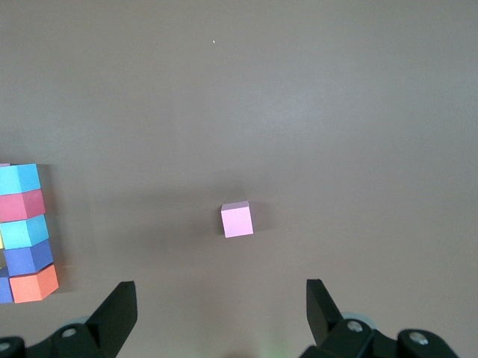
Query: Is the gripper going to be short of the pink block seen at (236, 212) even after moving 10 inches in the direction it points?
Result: yes
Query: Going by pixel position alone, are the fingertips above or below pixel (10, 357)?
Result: above
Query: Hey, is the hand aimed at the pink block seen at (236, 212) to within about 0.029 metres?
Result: no
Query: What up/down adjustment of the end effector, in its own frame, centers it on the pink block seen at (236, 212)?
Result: down 2.4 inches
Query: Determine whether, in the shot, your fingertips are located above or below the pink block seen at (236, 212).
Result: below
